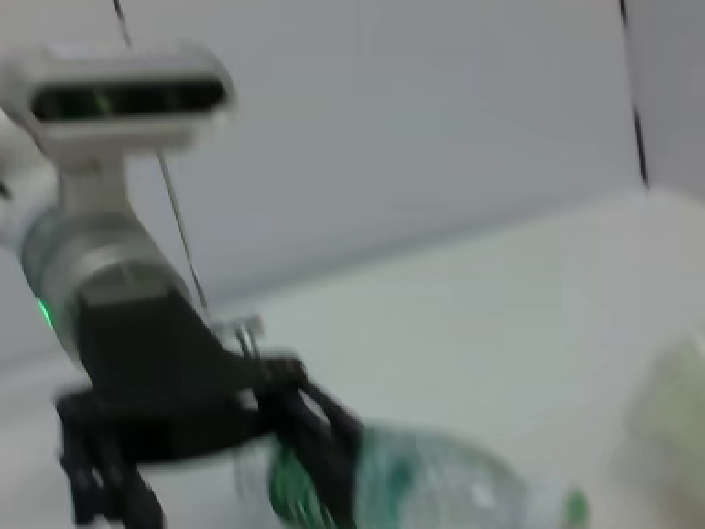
### How far away does pixel column 154, row 81 sit from the point where this was shot? Use inches. Roughly is fine. Just the number.
17

### Taking depth into account, what's the distance between pixel column 187, row 238 and pixel column 154, row 81? Use inches. Roughly is fine. Just the number.
19

### Pick the nearer of pixel column 630, row 279 and pixel column 561, row 156.
pixel column 630, row 279

### Using depth, how far is pixel column 656, row 337 from pixel column 561, row 156? Use inches. Roughly is fine. Just the number.
12

